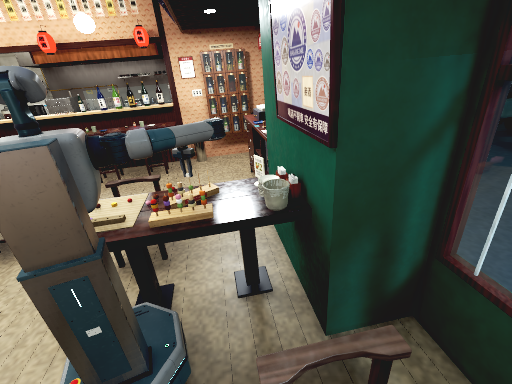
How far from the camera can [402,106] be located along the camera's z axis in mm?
1002

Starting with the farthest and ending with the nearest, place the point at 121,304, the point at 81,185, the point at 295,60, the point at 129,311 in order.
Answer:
the point at 295,60
the point at 129,311
the point at 121,304
the point at 81,185

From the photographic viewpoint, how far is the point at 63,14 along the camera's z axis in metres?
3.783

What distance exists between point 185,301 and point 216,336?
1.278 ft

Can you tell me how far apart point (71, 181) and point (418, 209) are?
4.788 ft

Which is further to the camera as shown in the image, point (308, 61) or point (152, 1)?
point (152, 1)

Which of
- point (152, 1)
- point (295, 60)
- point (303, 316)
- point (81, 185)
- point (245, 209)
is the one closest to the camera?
point (81, 185)

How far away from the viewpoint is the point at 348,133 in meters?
1.007

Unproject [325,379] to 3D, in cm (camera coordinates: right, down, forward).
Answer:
(35.9, 96.7, 130.8)

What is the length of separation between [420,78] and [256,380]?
159.5 cm

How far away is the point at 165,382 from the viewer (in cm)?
116.3

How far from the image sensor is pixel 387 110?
99.8 cm

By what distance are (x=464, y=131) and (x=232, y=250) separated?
1.843 metres

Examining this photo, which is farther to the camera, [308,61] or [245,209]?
[245,209]

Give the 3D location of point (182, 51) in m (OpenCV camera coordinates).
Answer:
(-1.233, -2.357, 4.251)

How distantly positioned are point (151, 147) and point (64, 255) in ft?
1.563

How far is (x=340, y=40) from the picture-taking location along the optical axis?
853mm

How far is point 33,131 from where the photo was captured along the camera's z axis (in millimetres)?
843

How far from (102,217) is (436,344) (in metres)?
2.043

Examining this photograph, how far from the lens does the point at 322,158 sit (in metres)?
1.174

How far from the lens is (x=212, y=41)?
427.1 cm

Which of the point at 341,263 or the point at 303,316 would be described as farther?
the point at 303,316

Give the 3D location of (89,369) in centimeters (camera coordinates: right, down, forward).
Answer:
(-67.1, 71.6, 102.2)
